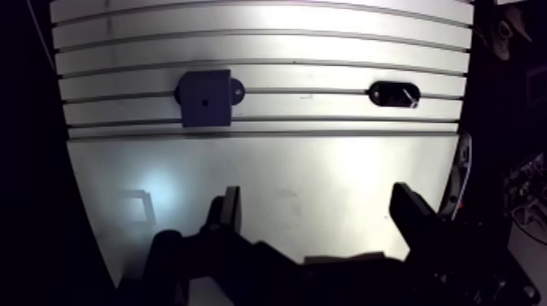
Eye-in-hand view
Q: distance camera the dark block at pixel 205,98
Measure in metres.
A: 0.449m
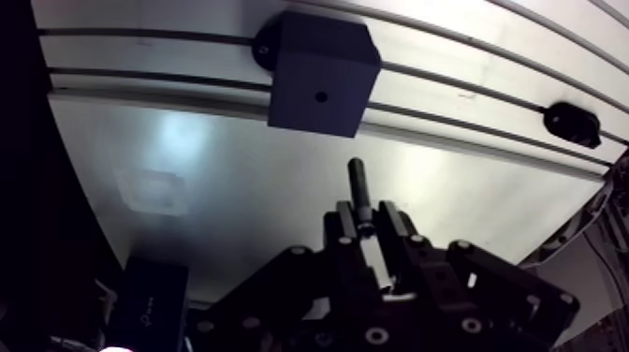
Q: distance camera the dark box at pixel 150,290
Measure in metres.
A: 0.570m
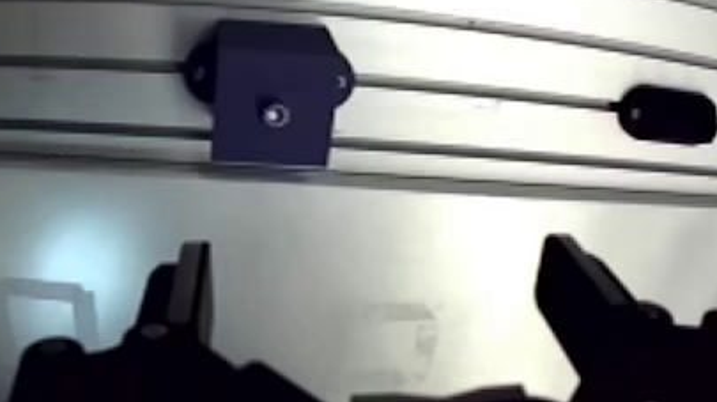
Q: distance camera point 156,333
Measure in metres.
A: 0.119m
